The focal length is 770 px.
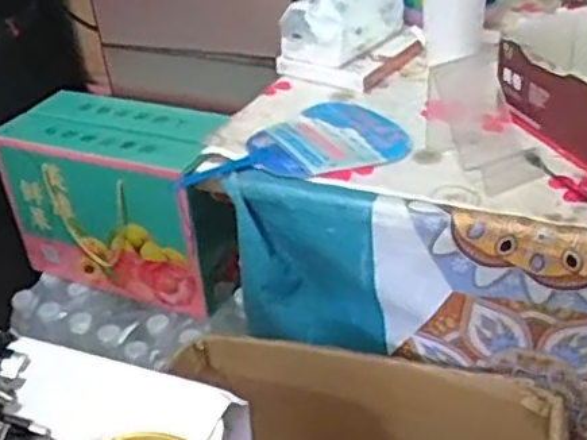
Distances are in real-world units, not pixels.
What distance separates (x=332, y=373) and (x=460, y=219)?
0.25 meters

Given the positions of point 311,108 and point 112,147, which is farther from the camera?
point 112,147

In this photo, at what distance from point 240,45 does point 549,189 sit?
490mm

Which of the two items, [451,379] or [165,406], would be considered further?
[451,379]

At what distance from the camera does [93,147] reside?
39.81 inches

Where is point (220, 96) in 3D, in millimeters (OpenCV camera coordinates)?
(-103, -175, 1093)

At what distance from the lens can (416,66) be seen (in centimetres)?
97.4

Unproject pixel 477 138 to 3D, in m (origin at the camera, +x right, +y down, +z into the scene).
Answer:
(0.193, -0.086, 0.810)

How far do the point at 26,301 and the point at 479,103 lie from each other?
0.73 metres

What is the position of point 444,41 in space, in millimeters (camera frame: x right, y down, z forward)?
(197, -233, 1003)

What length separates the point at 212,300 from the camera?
1101 millimetres

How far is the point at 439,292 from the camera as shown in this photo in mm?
756

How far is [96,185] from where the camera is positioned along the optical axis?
39.90 inches

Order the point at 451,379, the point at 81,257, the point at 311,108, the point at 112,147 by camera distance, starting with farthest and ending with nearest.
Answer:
the point at 81,257, the point at 112,147, the point at 311,108, the point at 451,379

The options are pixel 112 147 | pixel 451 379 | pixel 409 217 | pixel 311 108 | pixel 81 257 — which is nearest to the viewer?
pixel 409 217

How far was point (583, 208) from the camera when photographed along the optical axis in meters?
0.69

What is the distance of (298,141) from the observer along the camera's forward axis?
82.2 centimetres

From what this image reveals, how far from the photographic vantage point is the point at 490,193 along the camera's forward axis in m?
0.74

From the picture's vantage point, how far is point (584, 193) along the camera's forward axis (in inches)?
27.86

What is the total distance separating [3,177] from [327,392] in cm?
57.2

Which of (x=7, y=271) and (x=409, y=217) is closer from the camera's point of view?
(x=409, y=217)

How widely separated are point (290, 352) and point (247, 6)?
1.463 feet

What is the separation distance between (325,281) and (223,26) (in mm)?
390
